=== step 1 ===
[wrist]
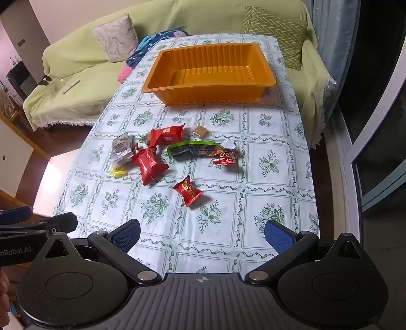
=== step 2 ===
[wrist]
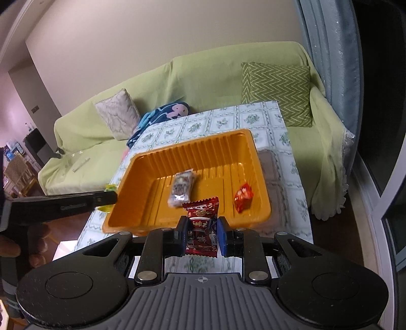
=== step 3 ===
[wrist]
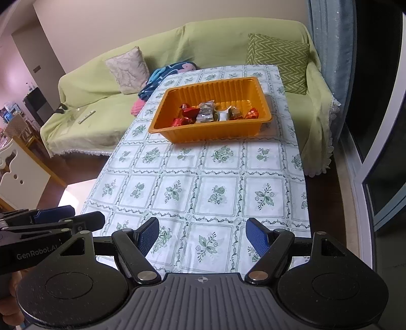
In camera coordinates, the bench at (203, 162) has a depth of 404 mm.
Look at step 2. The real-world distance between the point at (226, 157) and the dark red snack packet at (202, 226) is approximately 280 mm.
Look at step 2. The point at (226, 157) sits 398 mm from the camera.
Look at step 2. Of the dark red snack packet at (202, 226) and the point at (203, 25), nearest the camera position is the dark red snack packet at (202, 226).
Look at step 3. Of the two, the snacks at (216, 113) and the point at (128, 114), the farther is the point at (128, 114).
